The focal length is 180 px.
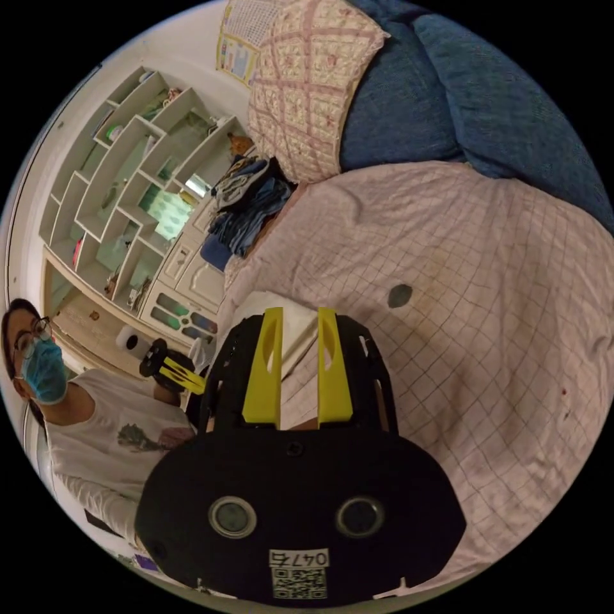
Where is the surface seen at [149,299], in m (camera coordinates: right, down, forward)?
(-1.915, -0.170, 1.645)

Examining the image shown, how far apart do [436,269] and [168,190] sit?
2257 millimetres

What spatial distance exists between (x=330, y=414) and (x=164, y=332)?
268.8 centimetres

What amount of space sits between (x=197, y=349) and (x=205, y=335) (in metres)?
0.264

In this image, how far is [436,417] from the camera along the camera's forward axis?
0.470ft

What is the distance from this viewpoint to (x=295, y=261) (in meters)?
0.509

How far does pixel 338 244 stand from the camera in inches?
16.00

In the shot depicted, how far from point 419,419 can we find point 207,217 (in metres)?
2.040

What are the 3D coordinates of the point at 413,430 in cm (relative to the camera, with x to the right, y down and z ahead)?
(11.2, 12.6, 15.3)

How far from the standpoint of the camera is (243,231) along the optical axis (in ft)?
3.229

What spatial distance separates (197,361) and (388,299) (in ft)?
7.602

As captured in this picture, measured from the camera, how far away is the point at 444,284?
0.648 feet

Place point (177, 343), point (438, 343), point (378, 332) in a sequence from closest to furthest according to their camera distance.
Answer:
1. point (438, 343)
2. point (378, 332)
3. point (177, 343)

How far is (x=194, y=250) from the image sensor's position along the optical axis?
5.299 ft

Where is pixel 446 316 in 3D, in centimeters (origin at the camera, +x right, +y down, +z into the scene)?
(16.4, 0.4, 18.3)

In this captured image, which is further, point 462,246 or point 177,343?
point 177,343

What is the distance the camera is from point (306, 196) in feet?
2.466

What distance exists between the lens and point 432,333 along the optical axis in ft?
0.614

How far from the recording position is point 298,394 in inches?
11.18

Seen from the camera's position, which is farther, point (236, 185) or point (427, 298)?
point (236, 185)

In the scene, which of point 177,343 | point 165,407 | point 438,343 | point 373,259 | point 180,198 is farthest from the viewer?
point 177,343

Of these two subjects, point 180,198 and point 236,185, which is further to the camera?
point 180,198

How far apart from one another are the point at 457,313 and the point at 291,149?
0.877 meters
